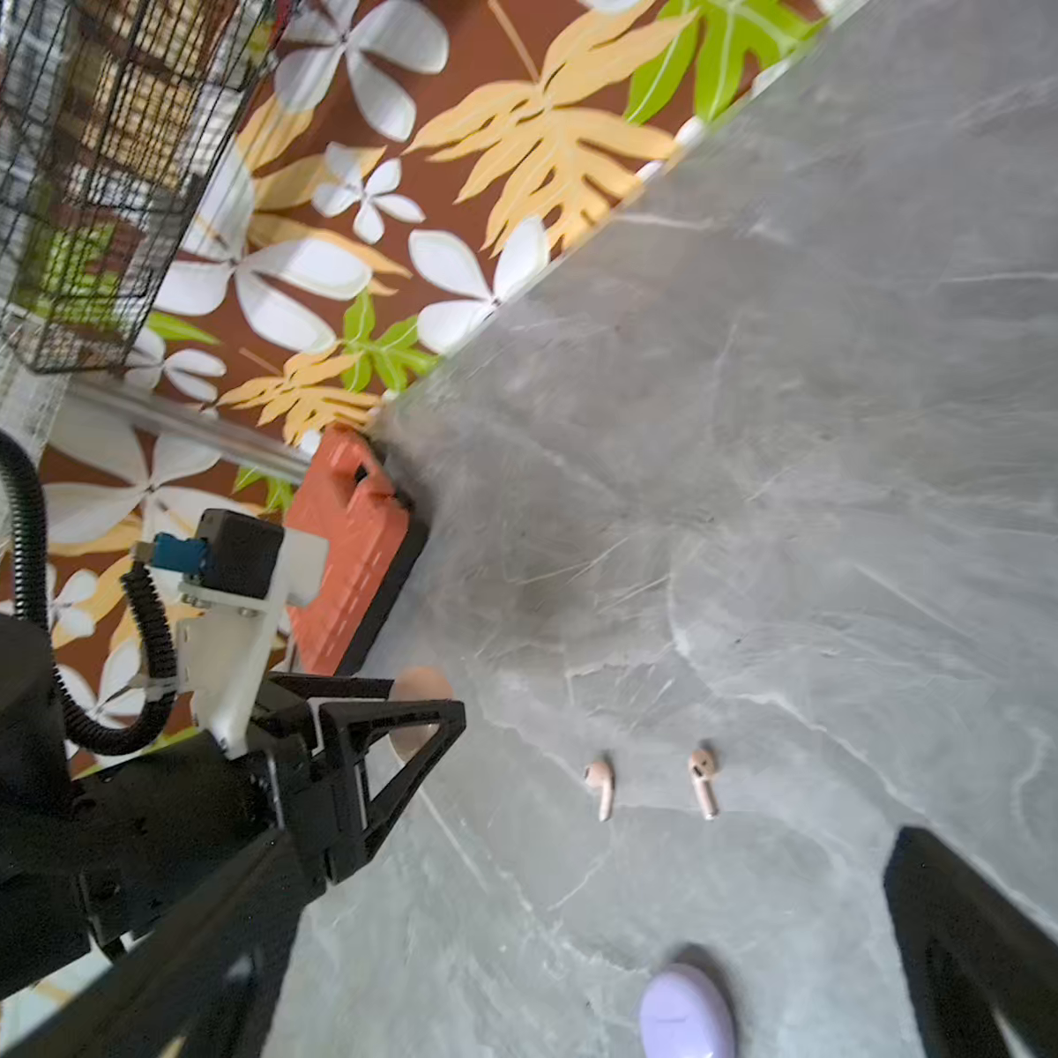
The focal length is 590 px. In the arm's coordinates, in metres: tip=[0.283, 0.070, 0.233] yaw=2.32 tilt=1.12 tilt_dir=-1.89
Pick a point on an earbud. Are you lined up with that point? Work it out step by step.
Earbud: at (701, 765)
Where the gripper would land if lowered straight down: (977, 851)
Offset right in the picture ~ -0.121 m
Offset up in the picture ~ 0.037 m
Picture right, in the arm's axes = (cos(yaw), sin(yaw)) = (cos(2.32), sin(2.32)) = (-0.681, 0.732)
Picture up, in the arm's axes = (-sin(yaw), cos(yaw)) = (-0.732, -0.681)
Move = offset right * picture right + offset up * picture up = -0.121 * (-0.681, 0.732) + 0.037 * (-0.732, -0.681) = (0.055, -0.114) m
Target = tip + move = (0.283, 0.070) + (0.055, -0.114) = (0.338, -0.044) m
Length of the move = sqrt(0.055**2 + (-0.114)**2) = 0.127 m
Lined up (within 0.02 m)? 0.127 >= 0.02, so no
